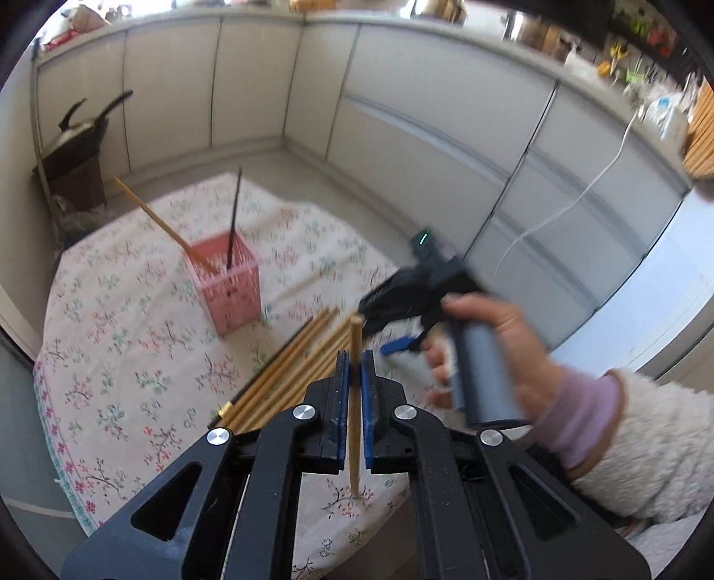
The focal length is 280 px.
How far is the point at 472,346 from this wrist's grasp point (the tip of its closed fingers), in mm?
96

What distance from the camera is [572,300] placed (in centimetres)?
60.1

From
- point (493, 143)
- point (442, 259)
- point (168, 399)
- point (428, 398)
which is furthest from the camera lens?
point (493, 143)

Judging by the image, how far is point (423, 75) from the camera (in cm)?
63.0

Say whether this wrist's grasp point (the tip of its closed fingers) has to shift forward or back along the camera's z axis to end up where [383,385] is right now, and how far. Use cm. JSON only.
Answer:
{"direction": "back", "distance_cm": 3.2}

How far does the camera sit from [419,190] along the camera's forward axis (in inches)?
33.60

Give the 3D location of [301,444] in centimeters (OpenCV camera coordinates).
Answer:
(-1.6, 4.4, 6.9)

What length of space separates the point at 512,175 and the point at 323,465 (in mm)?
775

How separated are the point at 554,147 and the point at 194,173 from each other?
134.2 cm

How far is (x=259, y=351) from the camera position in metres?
0.318

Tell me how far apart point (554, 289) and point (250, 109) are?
1415mm

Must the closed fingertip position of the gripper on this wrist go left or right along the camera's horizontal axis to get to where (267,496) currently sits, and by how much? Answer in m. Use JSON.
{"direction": "left", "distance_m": 0.019}

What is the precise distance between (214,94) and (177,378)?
3.858 ft

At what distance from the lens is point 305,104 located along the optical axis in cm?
104.3

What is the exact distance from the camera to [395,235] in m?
1.007

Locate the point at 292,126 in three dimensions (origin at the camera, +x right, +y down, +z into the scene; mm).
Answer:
(-327, -835, 1178)

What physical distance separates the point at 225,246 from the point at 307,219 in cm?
23.0

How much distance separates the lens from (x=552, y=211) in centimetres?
56.1

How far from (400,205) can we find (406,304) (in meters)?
0.779

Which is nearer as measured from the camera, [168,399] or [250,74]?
[168,399]

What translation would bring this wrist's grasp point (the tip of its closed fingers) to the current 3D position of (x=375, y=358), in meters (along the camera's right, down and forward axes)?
(0.025, 0.052, 0.222)

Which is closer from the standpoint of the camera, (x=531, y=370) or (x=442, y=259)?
(x=531, y=370)

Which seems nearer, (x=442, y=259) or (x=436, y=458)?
(x=436, y=458)

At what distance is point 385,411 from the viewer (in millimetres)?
82

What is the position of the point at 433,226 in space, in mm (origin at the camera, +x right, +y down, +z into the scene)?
(255, -217, 878)

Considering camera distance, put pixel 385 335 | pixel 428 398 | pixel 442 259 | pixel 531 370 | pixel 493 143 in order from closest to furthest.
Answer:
1. pixel 531 370
2. pixel 442 259
3. pixel 428 398
4. pixel 385 335
5. pixel 493 143

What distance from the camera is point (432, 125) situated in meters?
0.706
